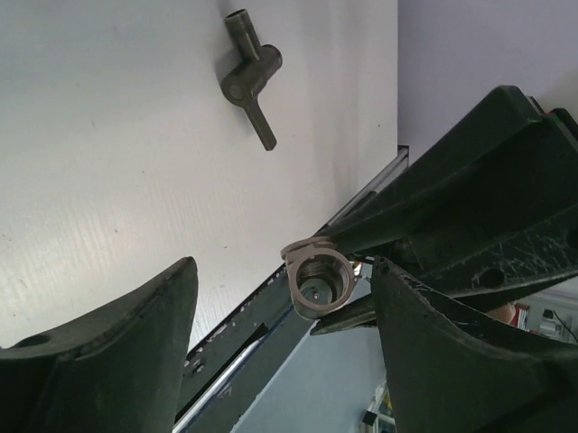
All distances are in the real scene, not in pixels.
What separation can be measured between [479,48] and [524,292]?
2.148 ft

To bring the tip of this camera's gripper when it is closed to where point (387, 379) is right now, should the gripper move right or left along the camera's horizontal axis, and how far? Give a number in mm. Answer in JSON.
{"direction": "right", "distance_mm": 33}

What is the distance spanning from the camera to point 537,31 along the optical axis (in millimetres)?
627

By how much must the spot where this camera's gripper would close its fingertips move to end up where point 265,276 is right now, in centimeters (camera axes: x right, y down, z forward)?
(-2.4, 4.8, 27.9)

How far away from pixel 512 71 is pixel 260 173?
21.29 inches

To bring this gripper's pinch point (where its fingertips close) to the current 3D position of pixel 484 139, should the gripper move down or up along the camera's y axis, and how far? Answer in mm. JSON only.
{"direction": "up", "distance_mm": 50}

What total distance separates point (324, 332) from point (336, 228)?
4.9 centimetres

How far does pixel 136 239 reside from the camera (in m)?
0.278

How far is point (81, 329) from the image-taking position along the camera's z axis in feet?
0.261

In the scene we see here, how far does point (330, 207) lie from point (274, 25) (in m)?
0.253

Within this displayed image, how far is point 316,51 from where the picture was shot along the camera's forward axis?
0.456 meters

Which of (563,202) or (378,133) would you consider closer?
(563,202)

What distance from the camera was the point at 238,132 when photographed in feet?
1.172

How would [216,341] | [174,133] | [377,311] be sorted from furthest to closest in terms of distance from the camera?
1. [216,341]
2. [174,133]
3. [377,311]

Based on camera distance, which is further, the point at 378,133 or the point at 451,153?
the point at 378,133

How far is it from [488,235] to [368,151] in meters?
0.481

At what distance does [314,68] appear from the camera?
1.503ft

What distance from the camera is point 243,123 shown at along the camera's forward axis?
361 mm

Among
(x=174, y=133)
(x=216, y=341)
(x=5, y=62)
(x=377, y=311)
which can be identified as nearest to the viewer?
(x=377, y=311)

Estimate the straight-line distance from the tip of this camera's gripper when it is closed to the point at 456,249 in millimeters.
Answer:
93

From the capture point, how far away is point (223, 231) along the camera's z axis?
358 mm

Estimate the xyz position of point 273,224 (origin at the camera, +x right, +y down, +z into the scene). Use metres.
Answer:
(-0.018, 0.008, 0.429)

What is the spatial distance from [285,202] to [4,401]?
397 mm

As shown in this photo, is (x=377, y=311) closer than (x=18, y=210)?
Yes

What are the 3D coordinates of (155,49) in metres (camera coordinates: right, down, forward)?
(-0.093, -0.117, 0.269)

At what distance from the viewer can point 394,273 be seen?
119mm

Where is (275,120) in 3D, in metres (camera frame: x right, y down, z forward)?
(-0.014, -0.100, 0.406)
